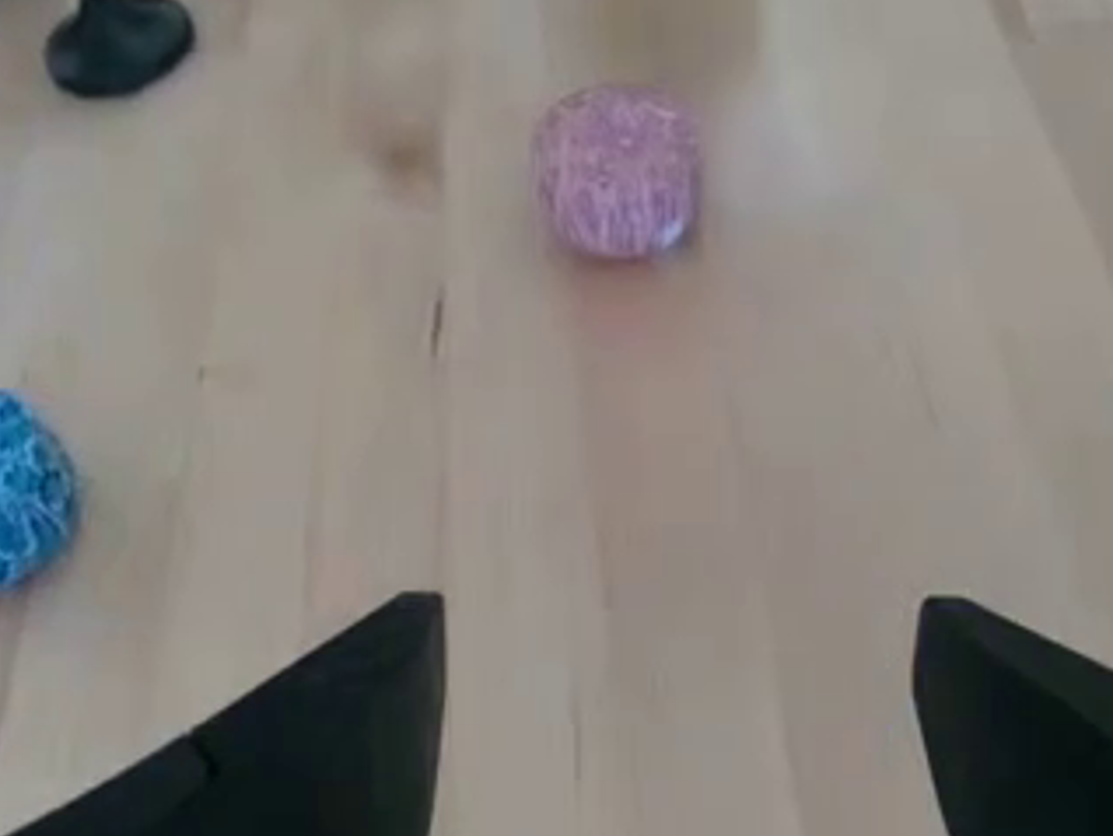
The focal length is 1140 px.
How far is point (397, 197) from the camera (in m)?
0.457
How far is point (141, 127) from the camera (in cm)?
49.8
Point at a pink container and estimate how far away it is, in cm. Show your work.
Location: (617, 145)
Edges: (617, 89), (617, 257)
Span in pixels = 257 - 89 = 168 px
Physical span ≈ 6.1 cm
Depth = focal length * physical span / span in pixels = 1140 * 6.1 / 168 = 41.4 cm
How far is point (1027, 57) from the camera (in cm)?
46.3
